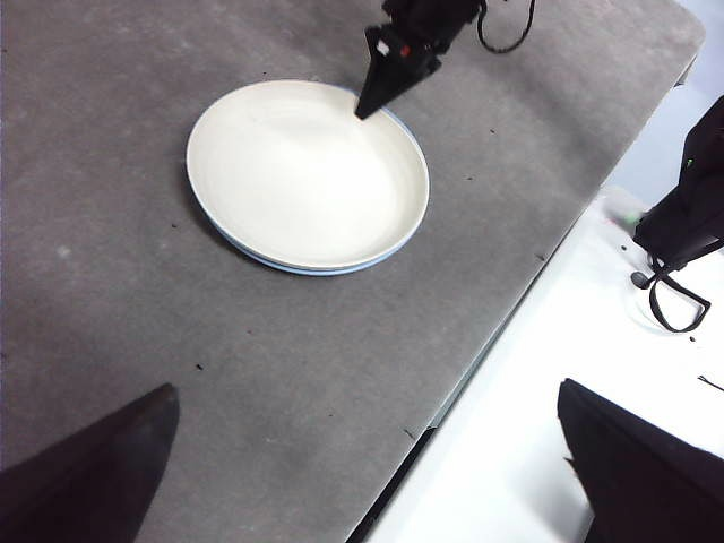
The approach depth from the fingertips to the white plate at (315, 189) is about 13.8 inches.
With the gripper as reference, the white plate sits to the left.
